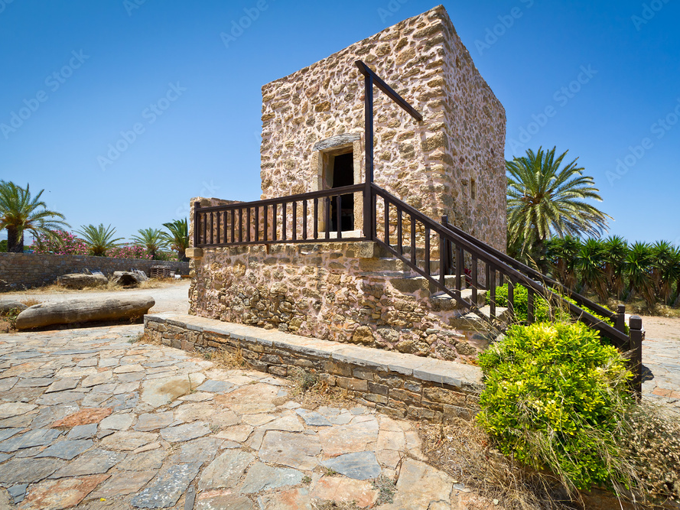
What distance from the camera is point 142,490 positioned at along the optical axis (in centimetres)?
227

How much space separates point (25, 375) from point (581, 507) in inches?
243

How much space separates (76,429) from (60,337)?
481cm

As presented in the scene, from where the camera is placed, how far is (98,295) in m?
11.9

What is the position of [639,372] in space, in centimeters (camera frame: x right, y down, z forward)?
(265, 104, 289)

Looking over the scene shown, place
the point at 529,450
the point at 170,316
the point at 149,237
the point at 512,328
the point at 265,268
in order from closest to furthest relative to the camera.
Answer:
the point at 529,450
the point at 512,328
the point at 265,268
the point at 170,316
the point at 149,237

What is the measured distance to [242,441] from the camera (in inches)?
114

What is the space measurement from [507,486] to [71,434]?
3648 millimetres

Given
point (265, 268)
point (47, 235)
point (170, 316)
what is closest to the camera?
point (265, 268)

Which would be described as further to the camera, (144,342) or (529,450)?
(144,342)

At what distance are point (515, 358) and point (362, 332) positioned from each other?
204 centimetres

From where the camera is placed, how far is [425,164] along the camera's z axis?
569cm

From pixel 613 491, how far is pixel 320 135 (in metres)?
6.77

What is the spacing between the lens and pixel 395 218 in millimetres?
5987

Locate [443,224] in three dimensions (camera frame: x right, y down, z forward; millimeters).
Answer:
(1576, -470, 4990)

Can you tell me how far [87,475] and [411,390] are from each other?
270 cm

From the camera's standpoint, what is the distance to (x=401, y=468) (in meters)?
2.54

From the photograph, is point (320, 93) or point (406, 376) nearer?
point (406, 376)

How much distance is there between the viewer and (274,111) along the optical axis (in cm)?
792

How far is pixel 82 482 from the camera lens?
234cm

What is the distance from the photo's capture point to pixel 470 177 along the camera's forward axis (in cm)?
669

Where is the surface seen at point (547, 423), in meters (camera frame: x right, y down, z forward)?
(1.33, 1.08, 2.10)
